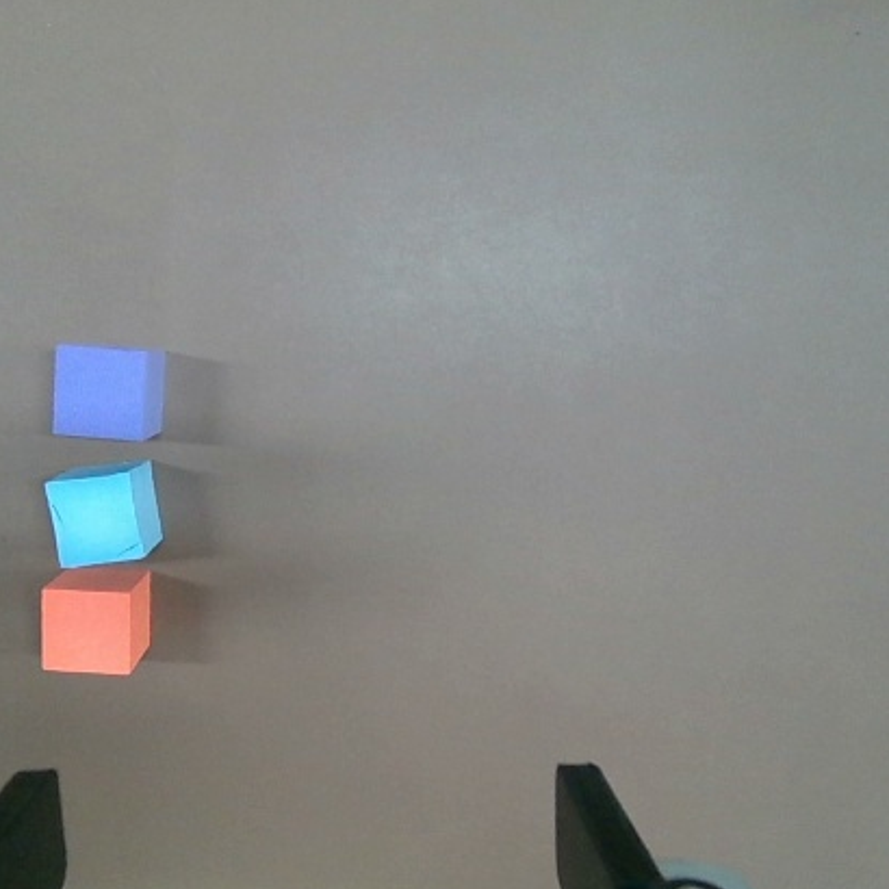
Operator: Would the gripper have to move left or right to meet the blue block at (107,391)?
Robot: left
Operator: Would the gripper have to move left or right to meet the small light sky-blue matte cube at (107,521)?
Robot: left
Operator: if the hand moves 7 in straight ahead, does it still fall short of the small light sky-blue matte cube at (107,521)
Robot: yes
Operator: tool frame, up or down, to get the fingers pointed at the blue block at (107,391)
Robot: up
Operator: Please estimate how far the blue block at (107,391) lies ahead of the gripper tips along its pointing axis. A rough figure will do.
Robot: about 40 cm
